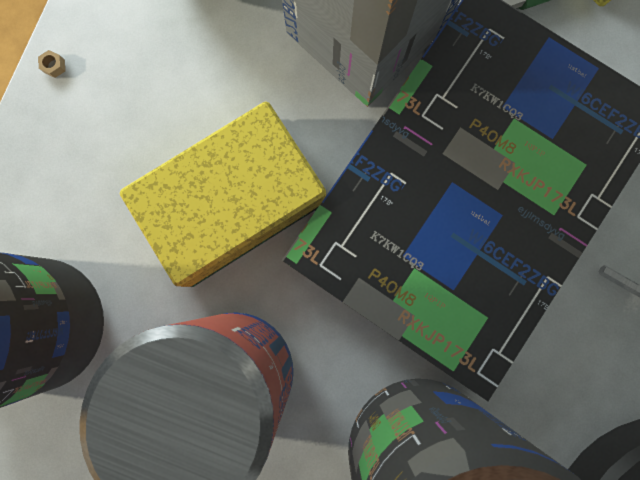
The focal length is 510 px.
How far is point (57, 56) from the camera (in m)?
0.304
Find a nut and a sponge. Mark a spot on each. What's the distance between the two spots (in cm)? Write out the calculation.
Nut: pixel (47, 59), depth ~ 30.8 cm
Sponge: pixel (224, 196), depth ~ 27.0 cm
Offset in the image plane ~ 14.2 cm
Depth offset = 30.8 - 27.0 = 3.8 cm
Distance = sqrt(offset in the image plane**2 + depth offset**2) = sqrt(14.2**2 + 3.8**2) = 14.7 cm
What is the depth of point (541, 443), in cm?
28.5
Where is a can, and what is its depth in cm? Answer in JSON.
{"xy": [188, 402], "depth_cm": 17.0}
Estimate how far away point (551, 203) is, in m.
0.277
